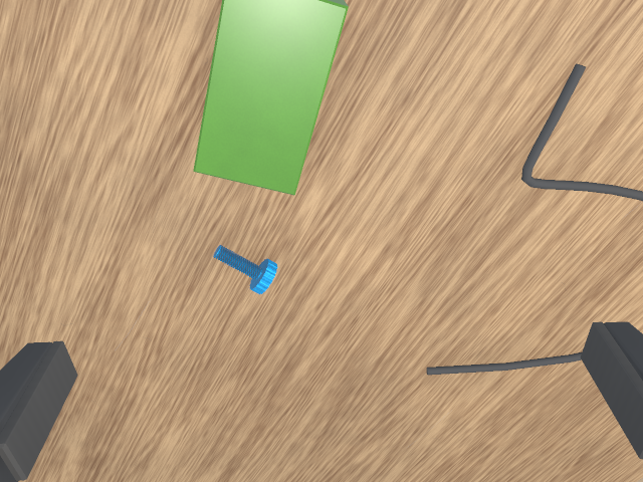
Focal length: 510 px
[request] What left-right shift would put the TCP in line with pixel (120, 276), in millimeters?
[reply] Left by 111 mm
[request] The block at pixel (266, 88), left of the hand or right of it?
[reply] Left
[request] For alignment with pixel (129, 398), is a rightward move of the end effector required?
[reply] No
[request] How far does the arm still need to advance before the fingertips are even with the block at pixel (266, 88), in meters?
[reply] 0.132 m
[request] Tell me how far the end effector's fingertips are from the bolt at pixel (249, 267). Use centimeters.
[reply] 17.6 cm
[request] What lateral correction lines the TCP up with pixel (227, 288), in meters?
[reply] Left by 0.053 m
